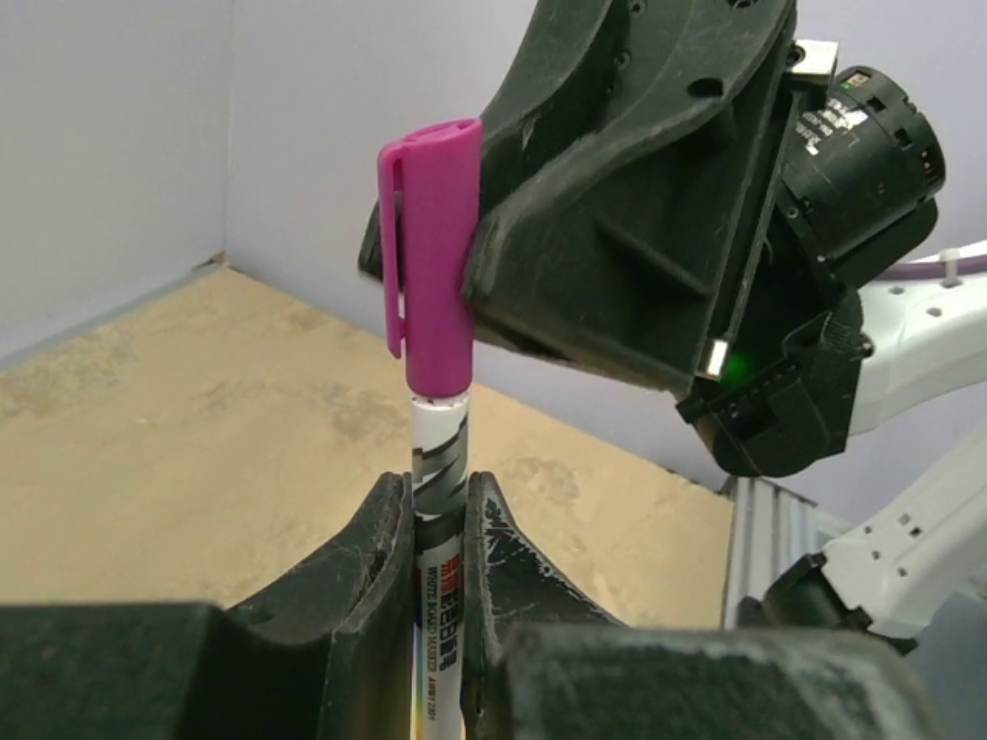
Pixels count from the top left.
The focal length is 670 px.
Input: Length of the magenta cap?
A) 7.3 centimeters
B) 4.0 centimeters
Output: B) 4.0 centimeters
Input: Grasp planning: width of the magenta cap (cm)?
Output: 1.2 centimeters.
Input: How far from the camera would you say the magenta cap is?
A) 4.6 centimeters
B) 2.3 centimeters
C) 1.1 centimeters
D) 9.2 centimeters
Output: D) 9.2 centimeters
